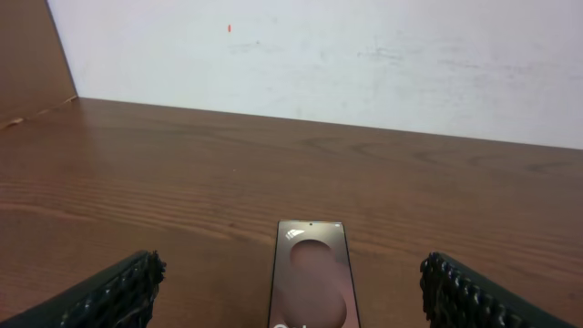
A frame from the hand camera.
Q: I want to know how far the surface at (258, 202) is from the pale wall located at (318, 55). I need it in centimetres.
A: 31.5
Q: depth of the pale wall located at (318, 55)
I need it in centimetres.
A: 54.5
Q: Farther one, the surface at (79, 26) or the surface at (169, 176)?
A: surface at (79, 26)
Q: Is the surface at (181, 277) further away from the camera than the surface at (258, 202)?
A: No
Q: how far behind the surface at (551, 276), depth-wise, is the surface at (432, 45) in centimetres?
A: 21.4
